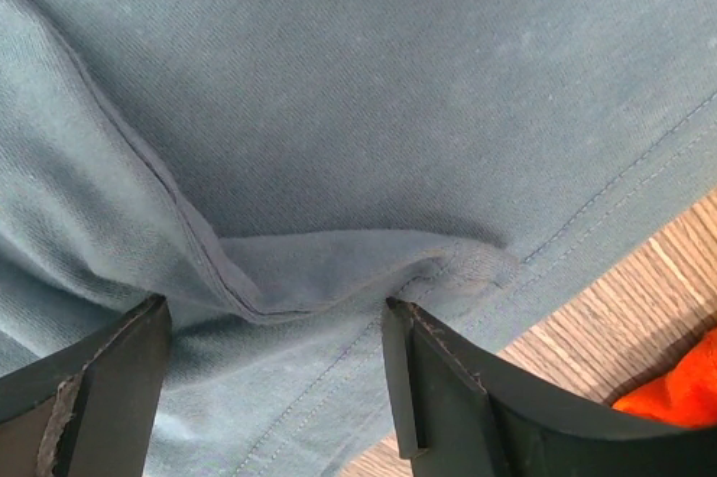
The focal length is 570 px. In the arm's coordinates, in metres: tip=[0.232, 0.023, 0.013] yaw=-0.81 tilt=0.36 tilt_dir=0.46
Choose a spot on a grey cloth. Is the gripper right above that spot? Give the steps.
Grey cloth: pixel (276, 116)
Spot straight below the gripper: (273, 313)
Offset right in the image: about 0.002 m
Offset up in the image: about 0.054 m
Image right, in the arm's axes = (cos(yaw), sin(yaw)) = (cos(-0.81), sin(-0.81)) = (0.689, -0.724)
Image up, in the arm's axes = (-sin(yaw), cos(yaw)) = (0.724, 0.689)
Move = offset right * image right + offset up * image up = 0.002 * (0.689, -0.724) + 0.054 * (0.724, 0.689) = (0.040, 0.036) m
Target = tip + move = (0.232, 0.023) + (0.040, 0.036) = (0.272, 0.059) m
Length of the move = sqrt(0.040^2 + 0.036^2) = 0.054 m
Lined up (within 0.02 m)? 0.054 >= 0.02, so no
